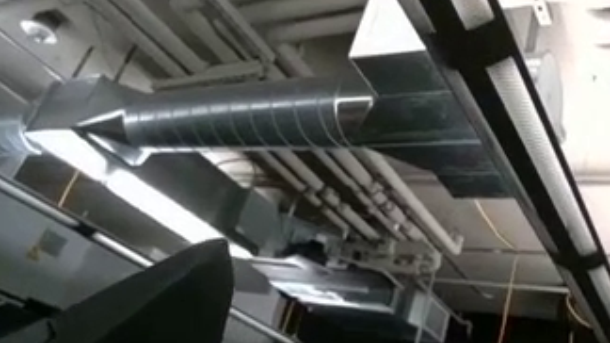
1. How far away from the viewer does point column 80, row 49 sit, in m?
Roughly 3.508 m.
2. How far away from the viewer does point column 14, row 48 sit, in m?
Roughly 3.762 m.
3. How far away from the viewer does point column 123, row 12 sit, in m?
Roughly 2.908 m.
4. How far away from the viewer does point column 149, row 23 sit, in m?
Roughly 2.931 m.
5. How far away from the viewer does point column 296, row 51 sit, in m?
Roughly 2.714 m.
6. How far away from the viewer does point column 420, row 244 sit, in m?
Roughly 4.156 m.
